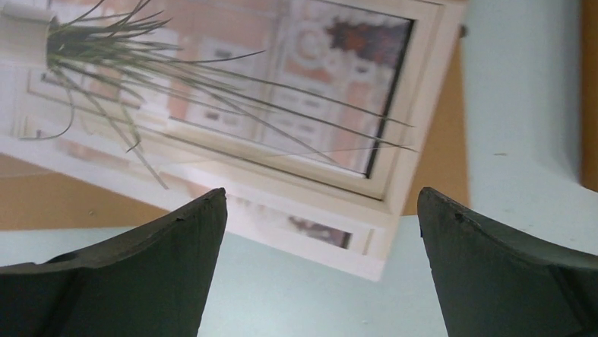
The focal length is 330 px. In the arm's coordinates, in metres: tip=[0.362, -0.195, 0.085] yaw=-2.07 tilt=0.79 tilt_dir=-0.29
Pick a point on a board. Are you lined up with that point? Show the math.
Board: at (450, 163)
Going straight down, the gripper lands at: (343, 173)
Offset right in the image ≈ 0.067 m
Offset up in the image ≈ 0.008 m
Image right, in the arm's axes = (cos(yaw), sin(yaw)) = (cos(-2.07), sin(-2.07)) = (-0.479, -0.878)
Image up, in the arm's axes = (-sin(yaw), cos(yaw)) = (0.878, -0.479)
Move = offset right × image right + offset up × image up = 0.067 × (-0.479, -0.878) + 0.008 × (0.878, -0.479) = (-0.025, -0.063) m
New position = tip + move = (0.362, -0.195) + (-0.025, -0.063) = (0.337, -0.258) m
Length of the move = √((-0.025)² + (-0.063)²) = 0.068 m
Lined up (within 0.02 m)? 0.068 ≥ 0.02, so no
